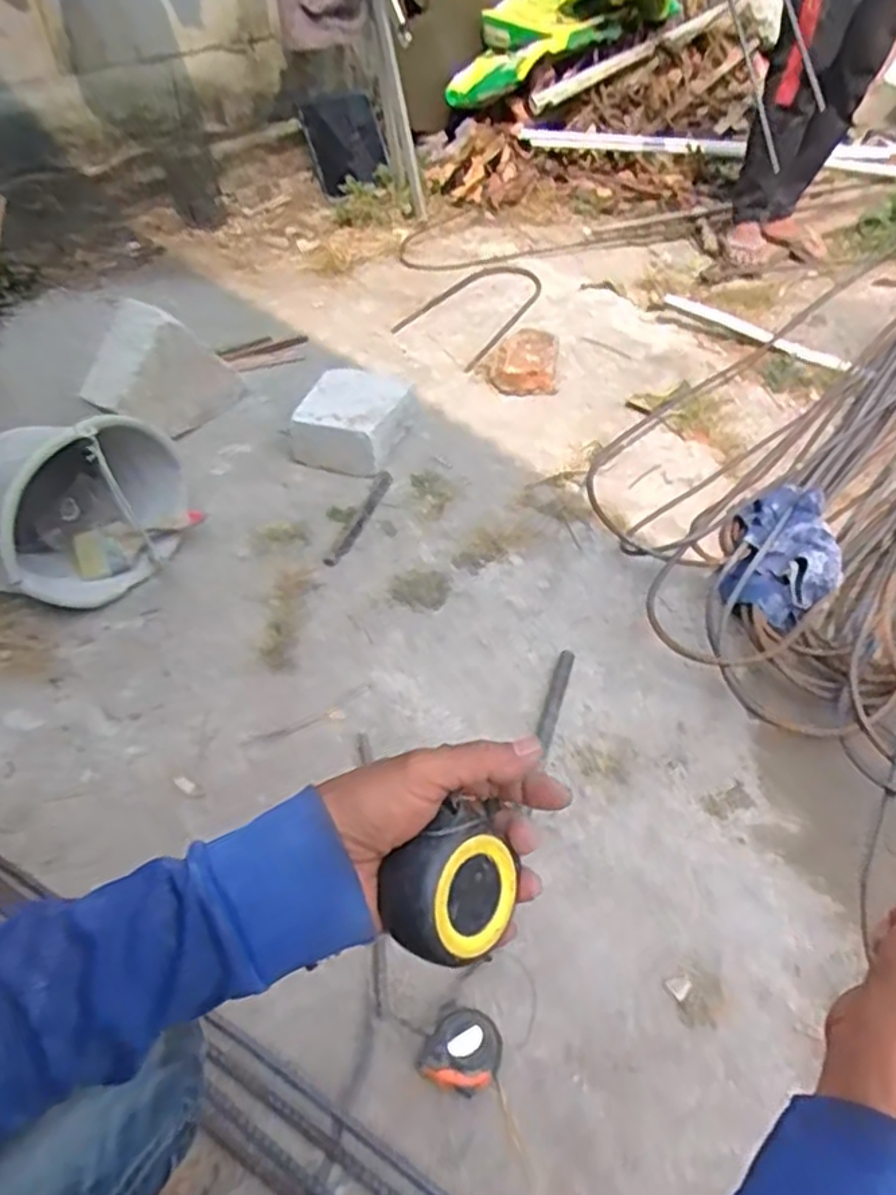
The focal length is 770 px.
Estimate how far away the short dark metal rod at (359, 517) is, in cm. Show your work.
Edges: (389, 473), (329, 566)
True size ~ 18.4 cm
Size in the image = sqrt((389 - 329)**2 + (566 - 473)**2) = 111 px
Distance from the camera = focal length * true size / size in the image = 770 * 18.4 / 111 = 127.6 cm
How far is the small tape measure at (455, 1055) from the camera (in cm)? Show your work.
Edges: (475, 1009), (448, 1088)
True size ~ 8.1 cm
Size in the image = sqrt((475 - 448)**2 + (1088 - 1009)**2) = 83 px
Distance from the camera = focal length * true size / size in the image = 770 * 8.1 / 83 = 75.1 cm
